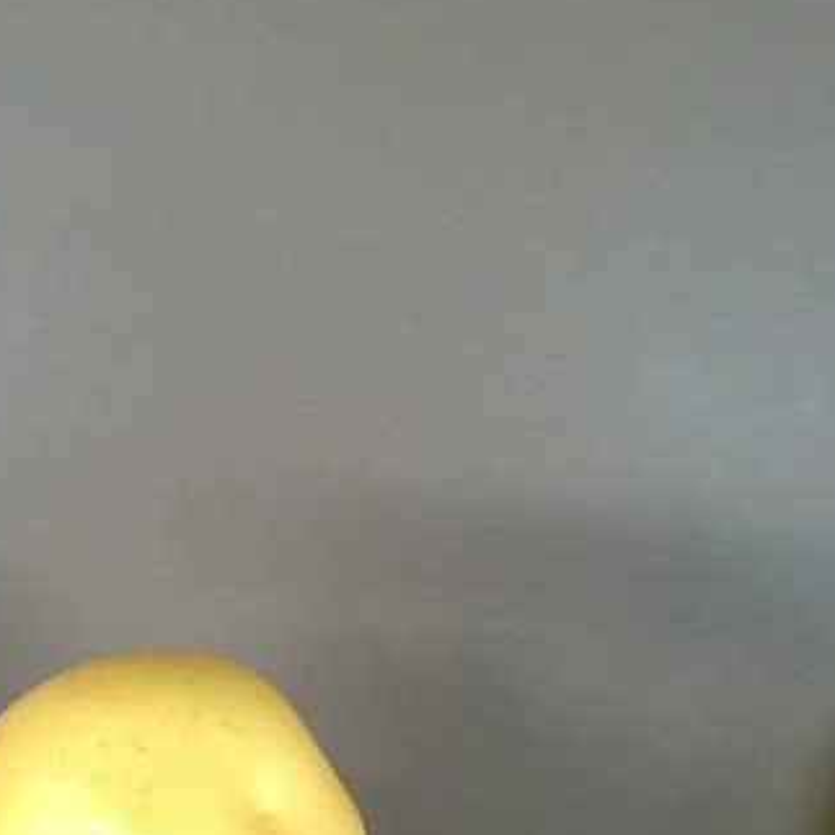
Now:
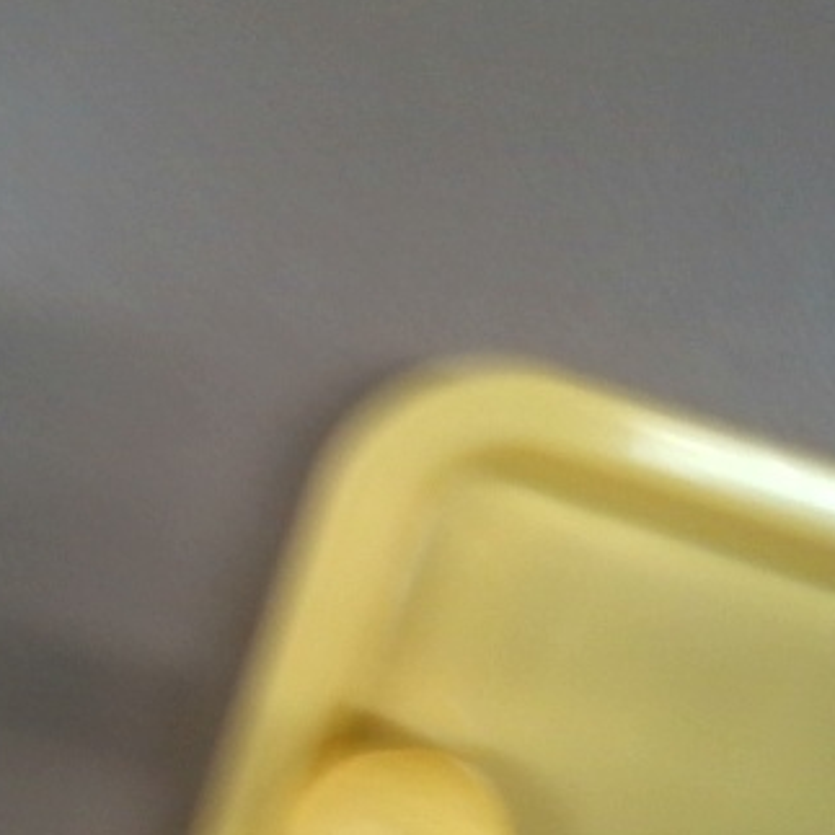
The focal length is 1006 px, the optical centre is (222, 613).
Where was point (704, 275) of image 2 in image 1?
out of view
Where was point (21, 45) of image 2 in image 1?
[589, 421]
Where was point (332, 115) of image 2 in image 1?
out of view
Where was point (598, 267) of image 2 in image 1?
out of view
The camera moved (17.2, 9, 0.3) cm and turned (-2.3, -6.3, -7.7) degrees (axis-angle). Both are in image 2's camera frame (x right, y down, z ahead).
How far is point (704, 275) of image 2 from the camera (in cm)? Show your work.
In image 1: out of view, so can't triangulate
Depth ≈ 21.8 cm
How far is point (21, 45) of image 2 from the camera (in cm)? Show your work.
In image 1: (589, 421)
Lens distortion: small
Corrected for the turn = (589, 421) rotated by (2.3, 6.3, 7.7) degrees = (750, 430)
Disparity in x = 750 - 21 = 729 px
Pixels from centre = 750 - 222 = 528 px
Depth = (focal length · move right - pixels from centre · move ahead) / disparity = (1006 · 17.2 - 528 · 0.3) / 729 = (17303.2 - 158.4) / 729 = 17144.8 / 729 = 23.5 cm
